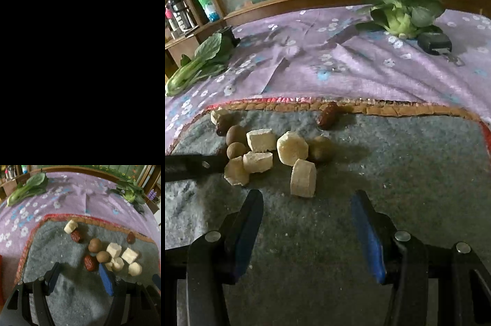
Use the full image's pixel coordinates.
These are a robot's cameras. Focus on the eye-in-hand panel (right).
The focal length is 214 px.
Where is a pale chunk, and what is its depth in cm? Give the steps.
Location: (304, 177)
Edge pixels: (301, 196), (305, 160)
Size in the image = √((305 - 301)² + (196 - 160)²) = 36 px
True size ≈ 2.8 cm
Distance = focal length × true size / size in the image = 214 × 2.8 / 36 = 16.6 cm
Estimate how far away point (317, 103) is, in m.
0.24
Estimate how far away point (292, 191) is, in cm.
16.4
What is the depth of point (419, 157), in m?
0.17
